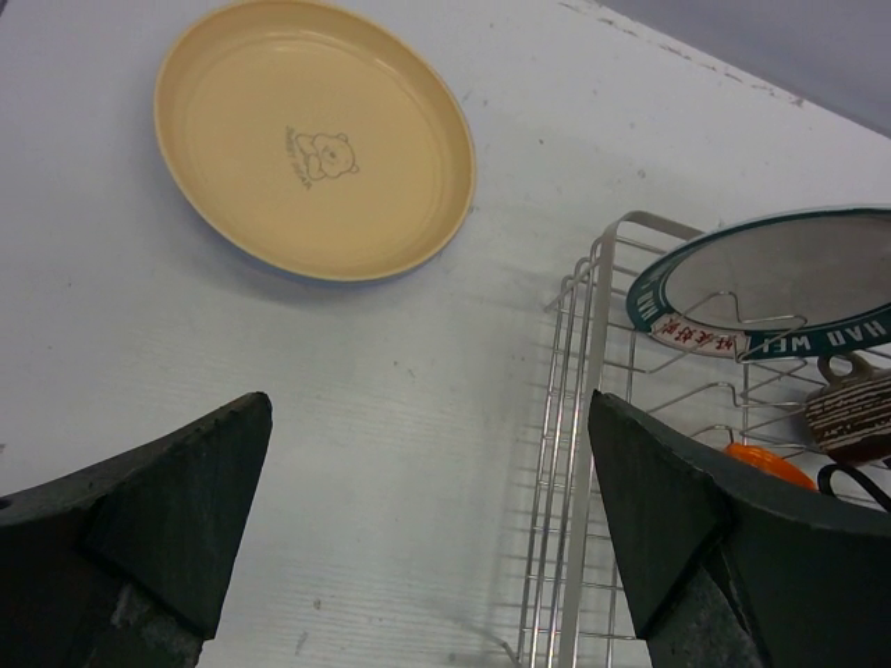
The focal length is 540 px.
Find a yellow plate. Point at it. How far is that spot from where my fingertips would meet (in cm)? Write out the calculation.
Where the fingertips would meet: pixel (424, 428), depth ~ 14.8 cm
Yellow plate: pixel (313, 139), depth ~ 35.2 cm
Ahead = object depth - fingertip depth = 35.2 - 14.8 = 20.4 cm
Right of the fingertips ~ -8.4 cm
Down from the fingertips ~ -15.4 cm
Straight-line distance = sqrt(ahead**2 + right**2 + down**2) = sqrt(20.4**2 + (-8.4)**2 + (-15.4)**2) = 26.9 cm
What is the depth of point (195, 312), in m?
0.330
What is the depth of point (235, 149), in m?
0.329
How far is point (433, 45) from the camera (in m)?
0.428
